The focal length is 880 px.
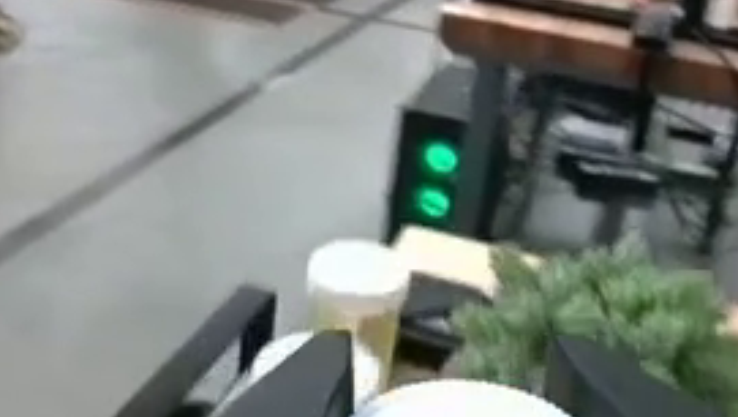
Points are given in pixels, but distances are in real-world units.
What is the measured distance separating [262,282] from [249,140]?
35.05 inches

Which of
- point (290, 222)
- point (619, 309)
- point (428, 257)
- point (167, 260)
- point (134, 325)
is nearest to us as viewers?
point (619, 309)

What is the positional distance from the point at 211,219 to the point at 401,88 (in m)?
1.44

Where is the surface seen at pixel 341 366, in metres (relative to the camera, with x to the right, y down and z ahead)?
(-0.003, 0.017, 0.093)

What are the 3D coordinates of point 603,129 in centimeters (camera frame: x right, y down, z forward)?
(74.6, -25.0, 280.1)

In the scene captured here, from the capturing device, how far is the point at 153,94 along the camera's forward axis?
3.28 metres

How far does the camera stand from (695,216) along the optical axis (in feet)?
8.66

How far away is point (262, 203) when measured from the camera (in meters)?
2.60

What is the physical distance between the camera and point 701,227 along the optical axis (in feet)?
8.55

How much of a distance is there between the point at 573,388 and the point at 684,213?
106.26 inches

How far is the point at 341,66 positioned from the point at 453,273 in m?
3.26

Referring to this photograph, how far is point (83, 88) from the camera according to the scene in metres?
3.25

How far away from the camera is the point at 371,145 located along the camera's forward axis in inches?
121.21

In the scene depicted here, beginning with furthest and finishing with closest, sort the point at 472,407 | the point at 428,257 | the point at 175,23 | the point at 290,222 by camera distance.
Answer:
the point at 175,23 → the point at 290,222 → the point at 428,257 → the point at 472,407

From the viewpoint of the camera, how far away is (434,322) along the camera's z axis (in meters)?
0.55

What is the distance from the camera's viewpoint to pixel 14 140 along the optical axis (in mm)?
2797

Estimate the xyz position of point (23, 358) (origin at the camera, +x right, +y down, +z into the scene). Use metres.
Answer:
(-0.713, 0.310, 1.824)

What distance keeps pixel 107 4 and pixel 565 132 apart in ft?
8.30

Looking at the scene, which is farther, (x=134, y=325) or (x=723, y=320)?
(x=134, y=325)

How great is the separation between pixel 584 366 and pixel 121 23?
4.18 metres

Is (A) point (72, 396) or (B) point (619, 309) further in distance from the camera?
(A) point (72, 396)

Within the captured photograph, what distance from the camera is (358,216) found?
257.2 centimetres

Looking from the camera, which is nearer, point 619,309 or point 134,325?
point 619,309
